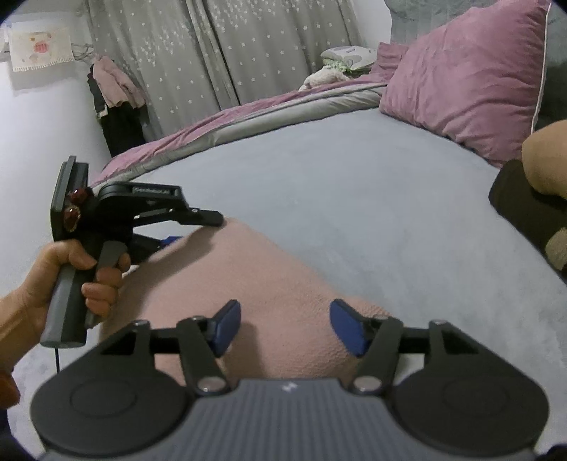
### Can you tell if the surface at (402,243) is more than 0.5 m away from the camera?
Nope

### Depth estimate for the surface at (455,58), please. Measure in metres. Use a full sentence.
The camera sees the surface at (455,58) at a depth of 0.395 m.

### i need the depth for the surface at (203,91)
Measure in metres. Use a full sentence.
Relative to the camera, the surface at (203,91) sits at a depth of 2.202 m.

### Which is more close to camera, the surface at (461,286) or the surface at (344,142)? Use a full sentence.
Of the surface at (461,286) and the surface at (344,142), the camera is closer to the surface at (461,286).

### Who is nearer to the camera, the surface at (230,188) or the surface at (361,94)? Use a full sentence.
Looking at the surface at (230,188) and the surface at (361,94), the camera sits closer to the surface at (230,188).

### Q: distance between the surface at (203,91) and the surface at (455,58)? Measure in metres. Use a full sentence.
A string stretched from the surface at (203,91) to the surface at (455,58) would measure 2.440 m.

